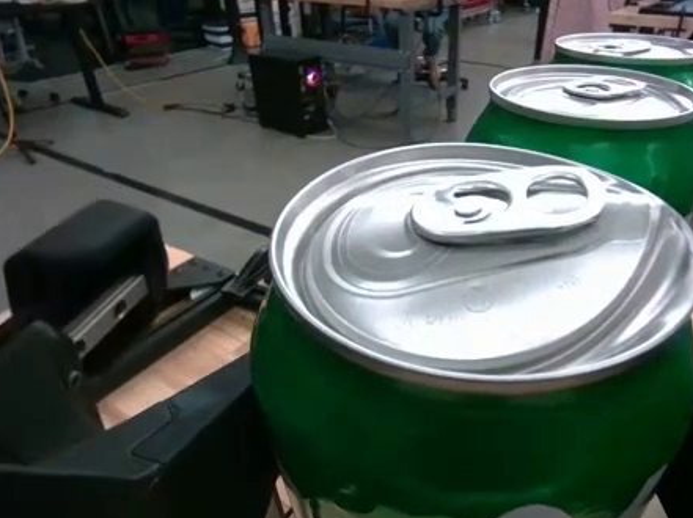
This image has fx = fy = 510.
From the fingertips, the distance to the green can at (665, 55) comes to 0.131 metres.
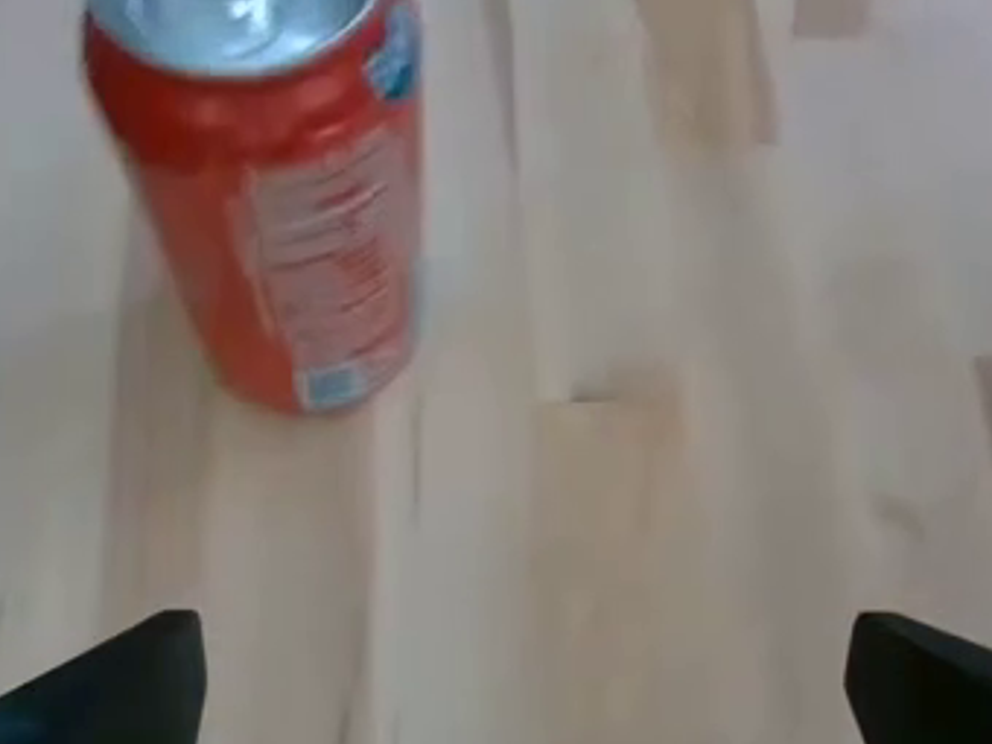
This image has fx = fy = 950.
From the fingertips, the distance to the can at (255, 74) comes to 0.114 metres.
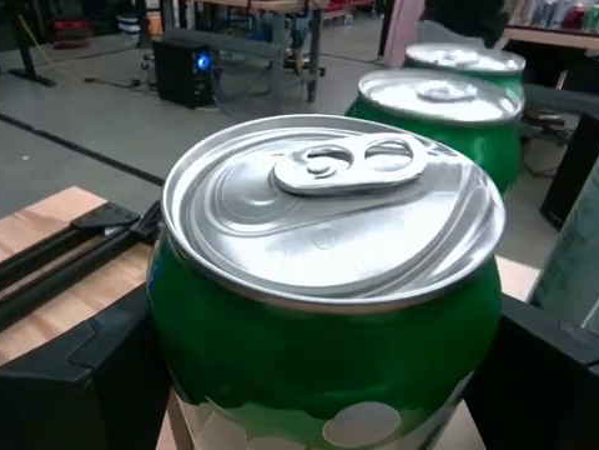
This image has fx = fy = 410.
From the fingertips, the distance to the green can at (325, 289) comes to 0.054 metres.
